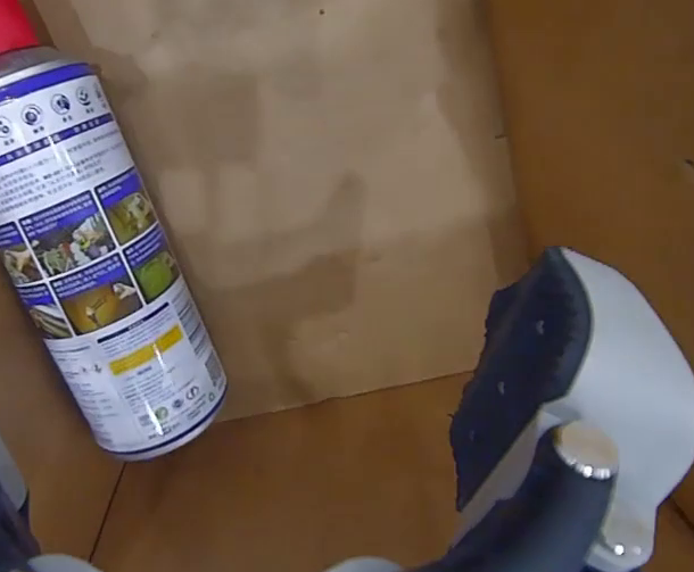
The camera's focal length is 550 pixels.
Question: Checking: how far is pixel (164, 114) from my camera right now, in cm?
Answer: 22.3 cm

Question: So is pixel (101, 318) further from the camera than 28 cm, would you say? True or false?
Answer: false

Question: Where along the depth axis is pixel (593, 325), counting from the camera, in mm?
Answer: 86 mm

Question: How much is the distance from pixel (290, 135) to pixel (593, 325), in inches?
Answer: 6.9 in

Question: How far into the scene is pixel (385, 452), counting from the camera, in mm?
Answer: 249 mm

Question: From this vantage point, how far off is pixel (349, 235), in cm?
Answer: 25.4 cm

